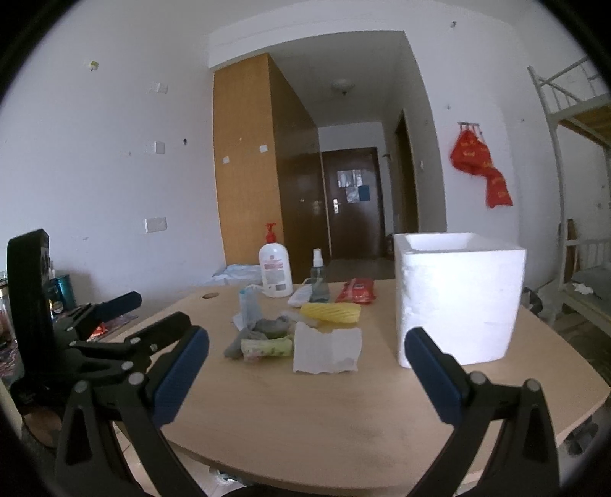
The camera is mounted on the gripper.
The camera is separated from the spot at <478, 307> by 21.8 cm.
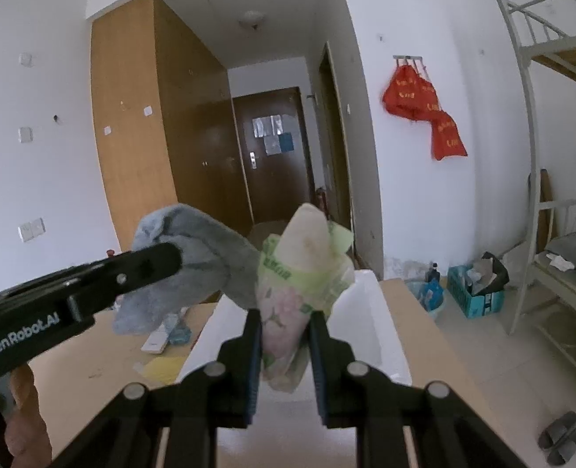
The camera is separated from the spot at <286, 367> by 10.9 cm.
